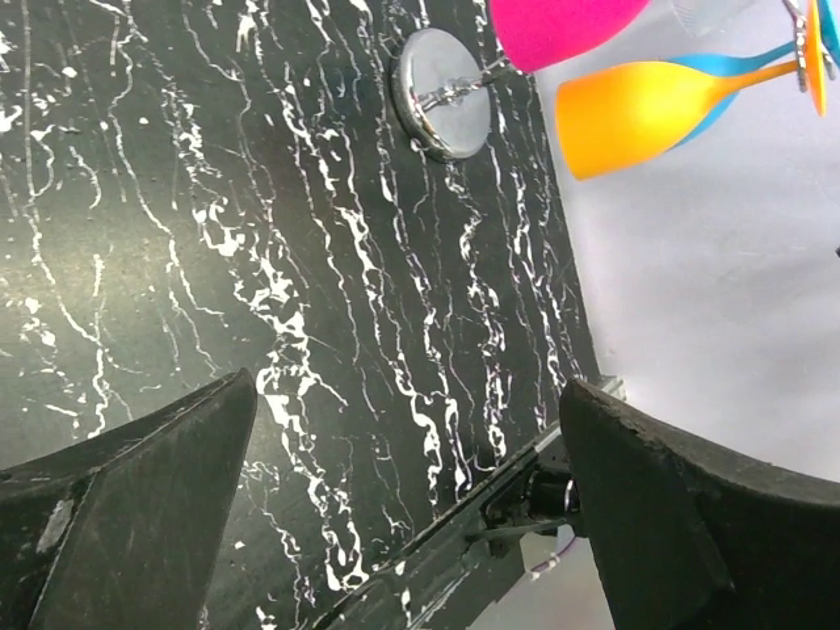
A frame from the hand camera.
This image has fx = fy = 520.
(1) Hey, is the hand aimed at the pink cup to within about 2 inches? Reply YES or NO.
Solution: NO.
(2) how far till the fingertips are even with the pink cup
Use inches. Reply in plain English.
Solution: 11.8 inches along the approach axis.
